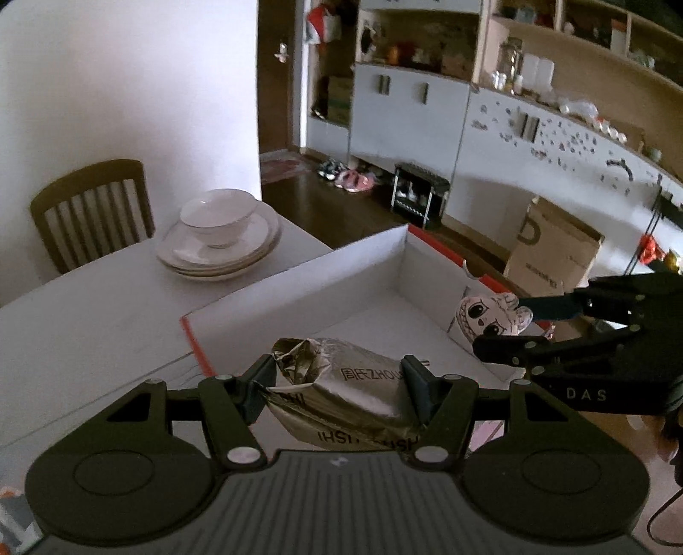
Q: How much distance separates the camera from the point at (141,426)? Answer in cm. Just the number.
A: 6.2
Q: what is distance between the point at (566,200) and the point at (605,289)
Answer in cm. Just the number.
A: 161.1
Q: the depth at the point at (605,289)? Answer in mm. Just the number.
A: 162
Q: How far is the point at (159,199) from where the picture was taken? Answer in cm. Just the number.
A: 104.9
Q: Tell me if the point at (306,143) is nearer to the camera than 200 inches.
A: yep
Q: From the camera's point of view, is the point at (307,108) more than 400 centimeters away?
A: nope
